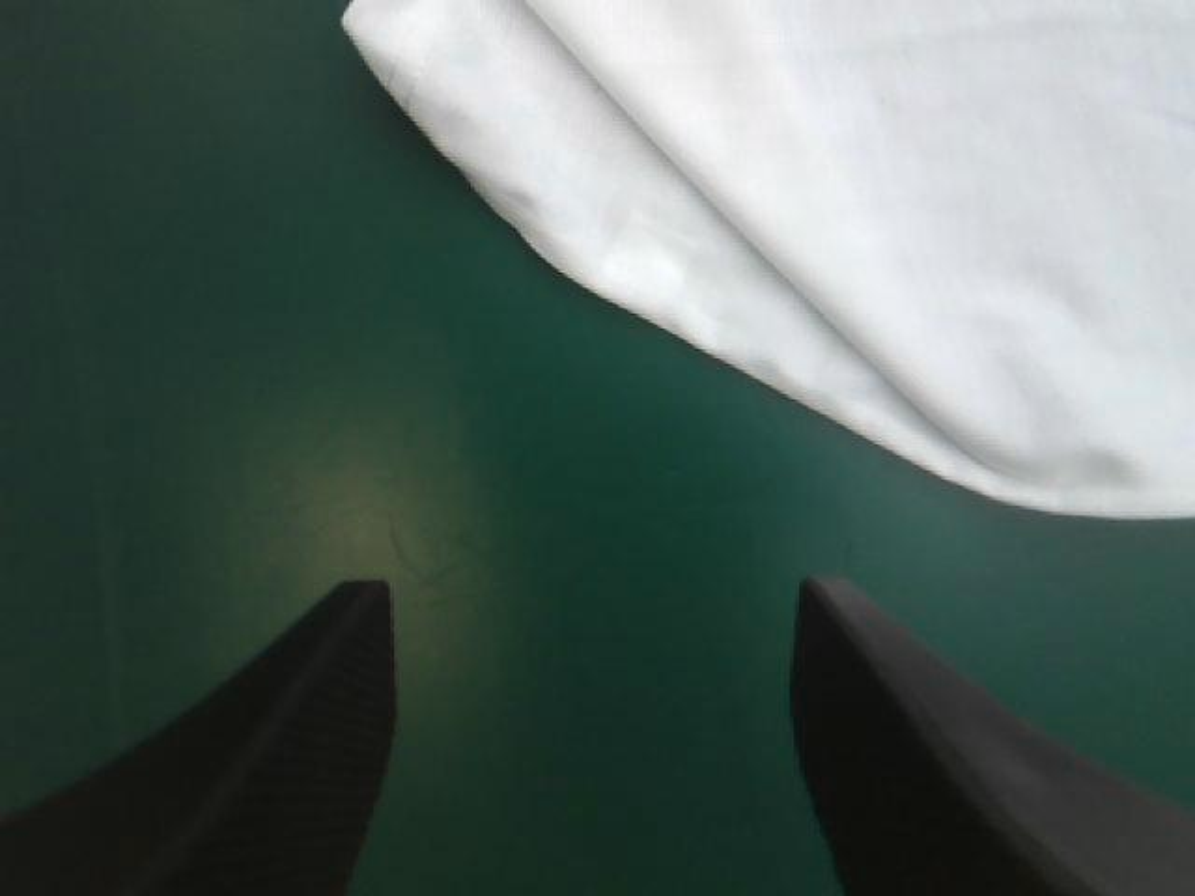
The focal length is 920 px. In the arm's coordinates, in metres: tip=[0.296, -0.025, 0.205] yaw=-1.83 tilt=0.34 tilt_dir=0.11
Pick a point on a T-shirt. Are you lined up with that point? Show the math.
T-shirt: at (878, 208)
Spot straight below the gripper: (656, 493)
Gap right in the picture ~ 0.057 m
Gap up in the picture ~ 0.072 m
Picture right, in the arm's axes = (cos(yaw), sin(yaw)) = (cos(-1.83), sin(-1.83)) = (-0.256, -0.967)
Picture up, in the arm's axes = (-sin(yaw), cos(yaw)) = (0.967, -0.256)
Move = gap right * picture right + gap up * picture up = 0.057 * (-0.256, -0.967) + 0.072 * (0.967, -0.256) = (0.055, -0.074) m
Target = tip + move = (0.296, -0.025) + (0.055, -0.074) = (0.351, -0.099) m
Distance to move = sqrt(0.055**2 + (-0.074)**2) = 0.092 m
Lined up (within 0.02 m)? 0.092 >= 0.02, so no
